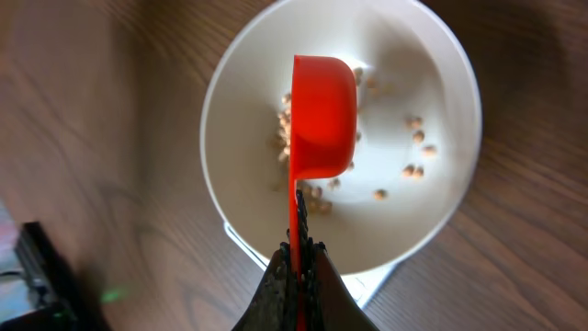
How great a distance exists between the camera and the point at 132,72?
0.41m

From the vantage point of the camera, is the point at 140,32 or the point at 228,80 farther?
the point at 140,32

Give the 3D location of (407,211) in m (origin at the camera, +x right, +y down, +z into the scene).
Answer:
(0.071, 0.029, 0.183)

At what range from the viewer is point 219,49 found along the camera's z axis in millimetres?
340

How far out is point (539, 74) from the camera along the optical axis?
0.665 ft

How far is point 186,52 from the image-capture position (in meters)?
0.36

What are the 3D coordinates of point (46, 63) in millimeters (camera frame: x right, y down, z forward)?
(-441, -180, 532)

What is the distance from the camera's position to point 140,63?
406 millimetres

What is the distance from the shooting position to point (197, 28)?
0.36 m

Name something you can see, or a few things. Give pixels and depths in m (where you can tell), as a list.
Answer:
- scoop (323, 116)
- bowl (241, 138): 0.231 m
- scale (373, 278)

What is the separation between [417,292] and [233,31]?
12.32 inches

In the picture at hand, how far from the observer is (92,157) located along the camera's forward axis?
0.46 m

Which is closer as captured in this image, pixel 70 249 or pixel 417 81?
pixel 417 81

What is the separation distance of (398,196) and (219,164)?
127 mm

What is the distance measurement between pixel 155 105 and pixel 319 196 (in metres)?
0.27

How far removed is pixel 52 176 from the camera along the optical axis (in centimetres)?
51.2

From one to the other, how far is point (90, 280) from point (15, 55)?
48.9 centimetres

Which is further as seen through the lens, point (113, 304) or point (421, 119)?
point (113, 304)
